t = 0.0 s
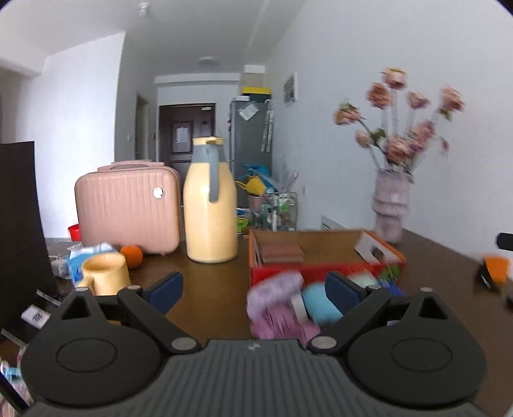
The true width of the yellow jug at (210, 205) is 13 centimeters.
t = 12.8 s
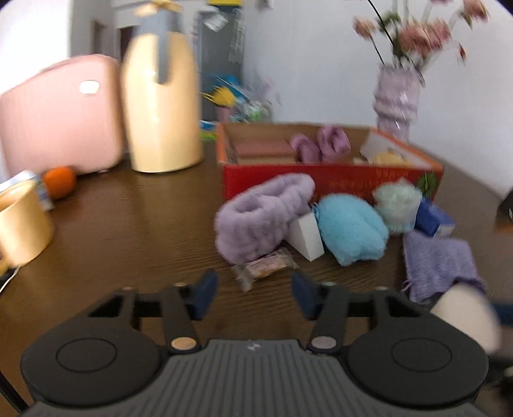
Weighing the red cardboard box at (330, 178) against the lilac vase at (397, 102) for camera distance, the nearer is the red cardboard box.
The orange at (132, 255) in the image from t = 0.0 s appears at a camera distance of 52 centimeters.
